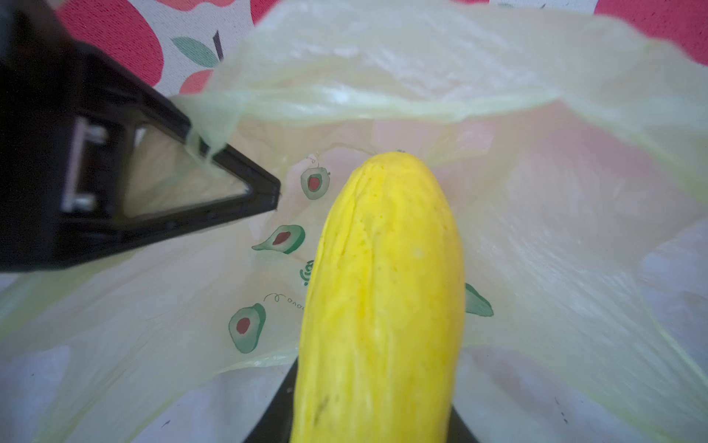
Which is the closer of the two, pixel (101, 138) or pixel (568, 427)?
pixel (101, 138)
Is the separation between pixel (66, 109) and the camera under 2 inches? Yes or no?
no
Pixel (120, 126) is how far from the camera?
approximately 3.3 inches
